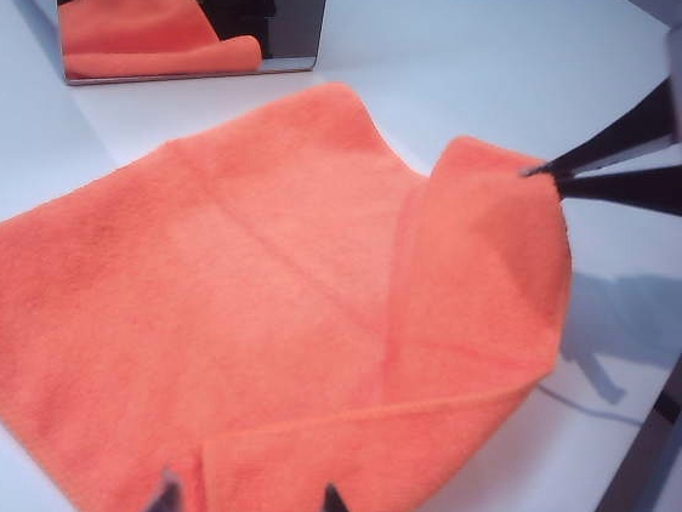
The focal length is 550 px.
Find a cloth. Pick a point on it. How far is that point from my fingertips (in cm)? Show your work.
Where the fingertips would meet: pixel (250, 507), depth: about 9.5 cm
Cloth: pixel (282, 318), depth: about 27.8 cm
Forward = object depth - fingertip depth = 27.8 - 9.5 = 18.3 cm
Right of the fingertips: about -0.2 cm
Down from the fingertips: about -2.2 cm
Straight-line distance = sqrt(forward^2 + right^2 + down^2) = sqrt(18.3^2 + (-0.2)^2 + (-2.2)^2) = 18.4 cm
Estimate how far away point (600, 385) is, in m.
0.328
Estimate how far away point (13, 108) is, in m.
0.310
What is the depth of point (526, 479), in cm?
26.9
